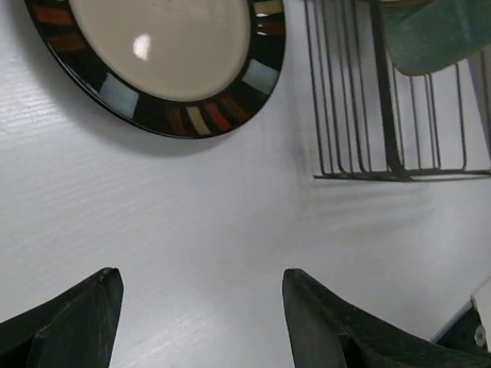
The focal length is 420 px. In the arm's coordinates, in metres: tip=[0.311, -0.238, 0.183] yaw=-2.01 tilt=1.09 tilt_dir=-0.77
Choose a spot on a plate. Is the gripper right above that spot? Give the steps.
Plate: at (177, 49)
Going straight down, the gripper lands at: (81, 274)
Offset right in the image ≈ 0.064 m
Offset up in the image ≈ 0.175 m
Image right, in the arm's axes = (cos(yaw), sin(yaw)) = (cos(-2.01), sin(-2.01)) = (-0.425, -0.905)
Image up, in the arm's axes = (-sin(yaw), cos(yaw)) = (0.905, -0.425)
Move = offset right × image right + offset up × image up = 0.064 × (-0.425, -0.905) + 0.175 × (0.905, -0.425) = (0.131, -0.132) m
Target = tip + move = (0.311, -0.238) + (0.131, -0.132) = (0.442, -0.370) m
Length of the move = √(0.131² + (-0.132)²) = 0.186 m
Lined up (within 0.02 m)? 0.186 ≥ 0.02, so no
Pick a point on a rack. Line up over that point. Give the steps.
Rack: at (390, 126)
Going straight down, the gripper lands at: (81, 274)
Offset right in the image ≈ 0.191 m
Offset up in the image ≈ 0.108 m
Image right, in the arm's axes = (cos(yaw), sin(yaw)) = (cos(-2.01), sin(-2.01)) = (-0.425, -0.905)
Image up, in the arm's axes = (-sin(yaw), cos(yaw)) = (0.905, -0.425)
Move = offset right × image right + offset up × image up = 0.191 × (-0.425, -0.905) + 0.108 × (0.905, -0.425) = (0.017, -0.219) m
Target = tip + move = (0.311, -0.238) + (0.017, -0.219) = (0.328, -0.457) m
Length of the move = √(0.017² + (-0.219)²) = 0.220 m
Lined up before the move (within 0.02 m)? 0.220 ≥ 0.02, so no
